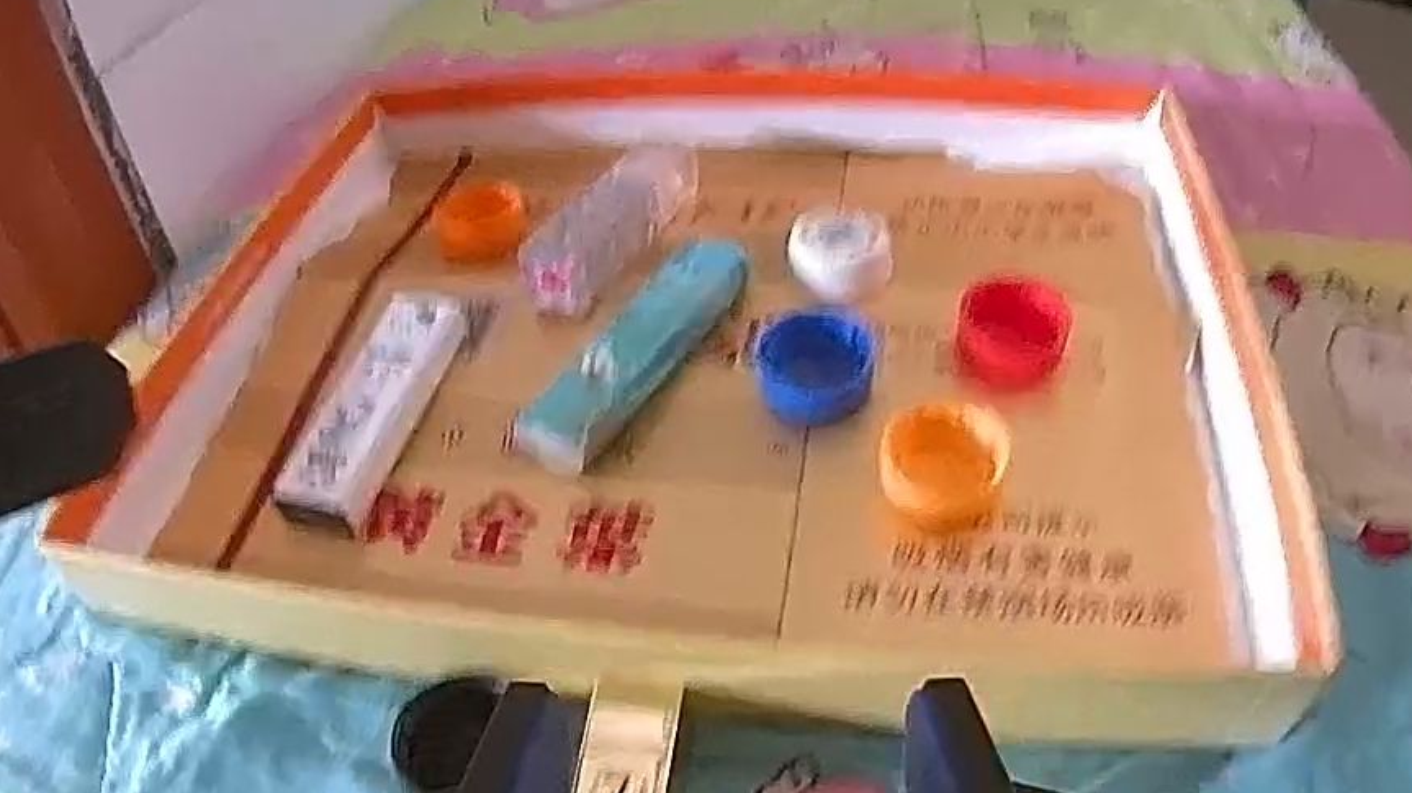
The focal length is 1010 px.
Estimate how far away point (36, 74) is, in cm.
28.7
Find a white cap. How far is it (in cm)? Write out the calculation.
Pixel: (840, 254)
Endpoints: (787, 255), (892, 255)
Apparent size = 892 - 787 = 105 px
Actual size ≈ 3.0 cm
Depth = focal length × actual size / apparent size = 1010 × 3.0 / 105 = 28.9 cm
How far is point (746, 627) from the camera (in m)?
0.22
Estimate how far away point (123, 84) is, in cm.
33.2
